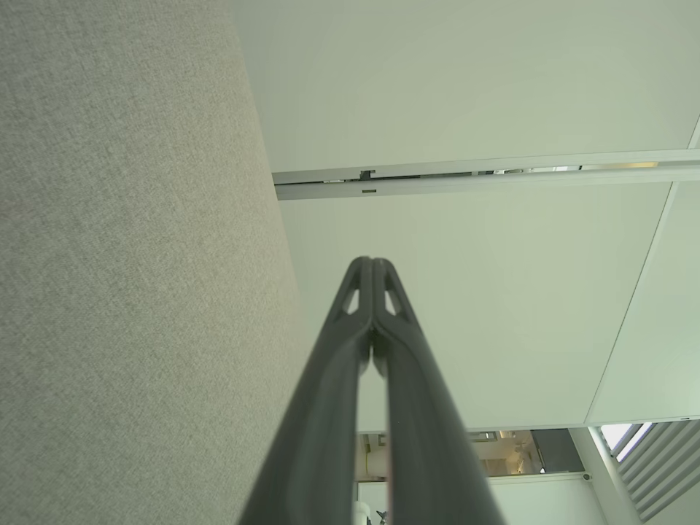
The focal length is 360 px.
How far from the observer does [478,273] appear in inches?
33.82

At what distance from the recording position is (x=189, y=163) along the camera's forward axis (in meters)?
0.27

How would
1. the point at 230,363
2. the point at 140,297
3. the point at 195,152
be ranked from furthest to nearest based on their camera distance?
1. the point at 230,363
2. the point at 195,152
3. the point at 140,297

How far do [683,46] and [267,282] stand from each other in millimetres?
832

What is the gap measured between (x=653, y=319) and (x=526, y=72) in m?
0.76

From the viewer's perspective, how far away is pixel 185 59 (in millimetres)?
259

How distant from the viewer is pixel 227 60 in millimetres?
331

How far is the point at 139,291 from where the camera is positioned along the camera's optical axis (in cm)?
21.6

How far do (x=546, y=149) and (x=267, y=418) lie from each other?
698mm

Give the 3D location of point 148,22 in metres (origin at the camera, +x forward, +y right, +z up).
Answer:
(0.219, -0.129, 0.154)

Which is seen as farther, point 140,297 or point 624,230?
point 624,230

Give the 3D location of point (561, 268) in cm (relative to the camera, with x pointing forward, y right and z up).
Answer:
(83.4, 50.7, -1.5)

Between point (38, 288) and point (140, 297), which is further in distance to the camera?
point (140, 297)

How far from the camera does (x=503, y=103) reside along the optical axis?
655 millimetres

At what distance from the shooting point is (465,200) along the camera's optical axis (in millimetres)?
766

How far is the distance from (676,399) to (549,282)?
689 mm

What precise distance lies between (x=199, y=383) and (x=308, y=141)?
567 mm

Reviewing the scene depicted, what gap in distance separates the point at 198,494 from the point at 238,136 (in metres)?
0.31

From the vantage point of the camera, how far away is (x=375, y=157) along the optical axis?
2.394 ft

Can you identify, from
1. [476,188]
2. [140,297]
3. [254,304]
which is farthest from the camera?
[476,188]

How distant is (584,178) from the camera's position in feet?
2.35

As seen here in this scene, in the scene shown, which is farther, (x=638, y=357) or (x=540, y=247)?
(x=638, y=357)

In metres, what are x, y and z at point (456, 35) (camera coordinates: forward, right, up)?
(0.601, 0.187, 0.401)
